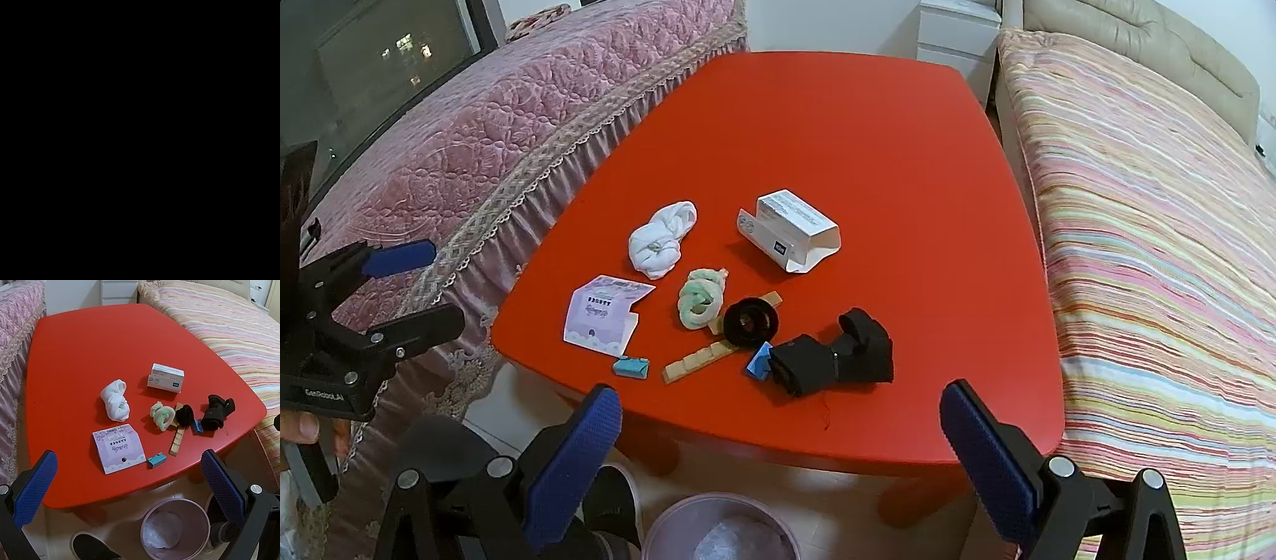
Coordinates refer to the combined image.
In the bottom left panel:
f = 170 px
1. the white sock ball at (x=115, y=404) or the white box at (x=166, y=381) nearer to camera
The white sock ball is nearer.
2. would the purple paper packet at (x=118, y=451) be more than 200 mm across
No.
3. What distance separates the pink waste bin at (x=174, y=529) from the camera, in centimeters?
About 51.9 cm from the camera.
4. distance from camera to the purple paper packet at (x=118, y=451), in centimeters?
Looks like 24.3 cm.
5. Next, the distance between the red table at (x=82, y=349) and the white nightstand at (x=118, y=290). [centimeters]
My estimate is 137.4 cm.
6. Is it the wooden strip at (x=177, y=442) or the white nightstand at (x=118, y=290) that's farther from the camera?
The white nightstand is further.
